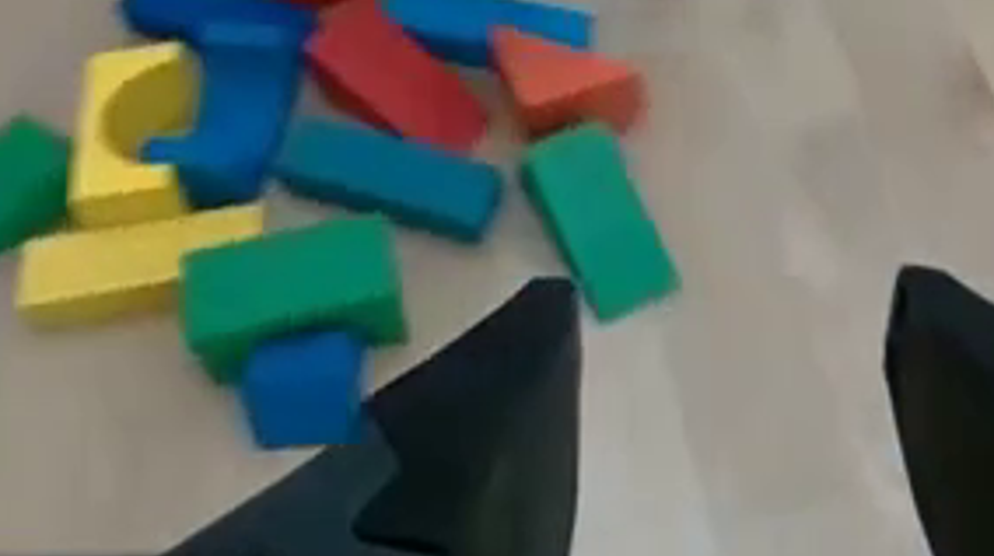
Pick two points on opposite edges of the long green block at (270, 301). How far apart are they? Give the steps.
True size ≈ 6.0 cm
Endpoints: (185, 321), (397, 273)
Size in pixels = sqrt((397 - 185)^2 + (321 - 273)^2) = 217 px
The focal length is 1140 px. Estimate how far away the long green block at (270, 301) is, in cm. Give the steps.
Distance = focal length * true size / size in pixels = 1140 * 6.0 / 217 = 31.5 cm
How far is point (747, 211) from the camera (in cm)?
37.6
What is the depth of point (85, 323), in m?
0.346
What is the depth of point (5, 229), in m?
0.356
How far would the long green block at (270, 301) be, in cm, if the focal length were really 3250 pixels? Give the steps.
Distance = focal length * true size / size in pixels = 3250 * 6.0 / 217 = 89.9 cm
